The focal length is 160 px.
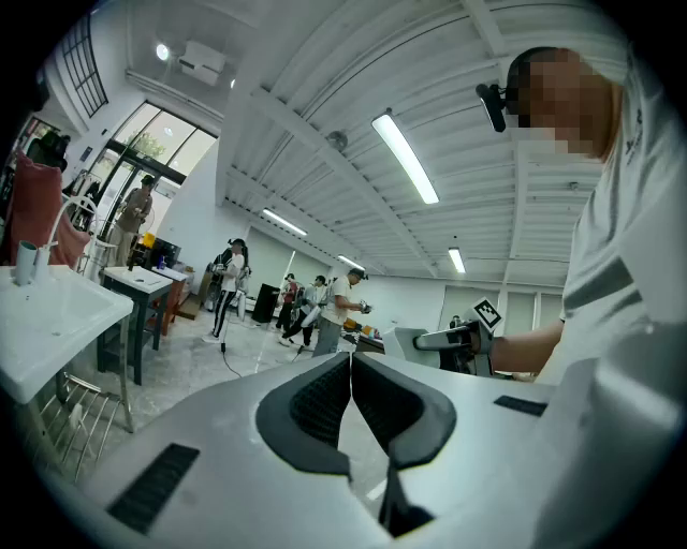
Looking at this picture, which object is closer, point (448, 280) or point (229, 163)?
point (229, 163)

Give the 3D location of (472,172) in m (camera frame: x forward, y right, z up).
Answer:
(1.381, 1.425, 1.149)

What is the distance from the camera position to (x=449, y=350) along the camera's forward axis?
0.827 feet

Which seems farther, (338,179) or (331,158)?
(338,179)

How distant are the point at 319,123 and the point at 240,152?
1585 millimetres

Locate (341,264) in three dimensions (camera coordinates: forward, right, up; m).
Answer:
(5.588, -0.168, 0.312)

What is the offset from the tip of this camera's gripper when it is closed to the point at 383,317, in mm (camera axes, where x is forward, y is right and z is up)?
(5028, 1204, -1414)

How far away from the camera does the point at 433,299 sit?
4600 millimetres

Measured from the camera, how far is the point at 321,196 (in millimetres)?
2816

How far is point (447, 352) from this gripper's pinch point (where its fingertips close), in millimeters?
257

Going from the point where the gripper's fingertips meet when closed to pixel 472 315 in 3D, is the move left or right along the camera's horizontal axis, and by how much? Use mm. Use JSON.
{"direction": "right", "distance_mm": 231}

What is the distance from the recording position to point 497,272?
10.531 feet

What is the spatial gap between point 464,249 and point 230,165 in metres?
4.816

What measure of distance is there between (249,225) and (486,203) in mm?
5608

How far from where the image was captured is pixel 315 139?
5.057ft

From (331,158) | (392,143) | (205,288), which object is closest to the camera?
(392,143)

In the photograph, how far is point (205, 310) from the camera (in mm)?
2960

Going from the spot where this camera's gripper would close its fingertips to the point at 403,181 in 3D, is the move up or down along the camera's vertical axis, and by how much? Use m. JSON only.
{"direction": "up", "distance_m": 1.289}

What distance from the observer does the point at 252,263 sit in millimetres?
4645

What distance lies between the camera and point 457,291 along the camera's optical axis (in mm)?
4278

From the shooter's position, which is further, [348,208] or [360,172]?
[348,208]

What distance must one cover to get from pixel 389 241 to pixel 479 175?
8.003ft

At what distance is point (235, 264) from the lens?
2.085 m

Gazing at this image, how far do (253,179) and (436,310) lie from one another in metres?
5.723

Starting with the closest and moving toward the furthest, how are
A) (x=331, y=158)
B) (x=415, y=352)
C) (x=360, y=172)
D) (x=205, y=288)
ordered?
(x=415, y=352) → (x=331, y=158) → (x=360, y=172) → (x=205, y=288)

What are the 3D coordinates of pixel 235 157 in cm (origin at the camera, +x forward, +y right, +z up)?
(213.3, -193.3, 202.9)

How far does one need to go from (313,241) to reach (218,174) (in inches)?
130.70
